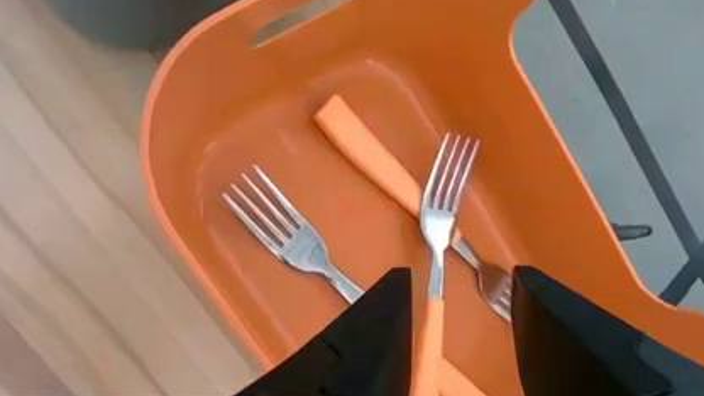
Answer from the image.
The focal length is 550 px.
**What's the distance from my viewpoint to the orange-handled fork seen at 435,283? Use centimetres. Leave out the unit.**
30.9

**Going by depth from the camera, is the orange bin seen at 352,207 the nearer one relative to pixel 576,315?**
no

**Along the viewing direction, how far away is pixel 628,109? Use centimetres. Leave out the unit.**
150.4

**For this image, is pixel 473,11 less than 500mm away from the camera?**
yes

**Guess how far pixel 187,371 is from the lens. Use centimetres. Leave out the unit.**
27.3

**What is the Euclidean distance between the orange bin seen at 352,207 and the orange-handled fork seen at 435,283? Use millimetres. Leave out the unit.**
64

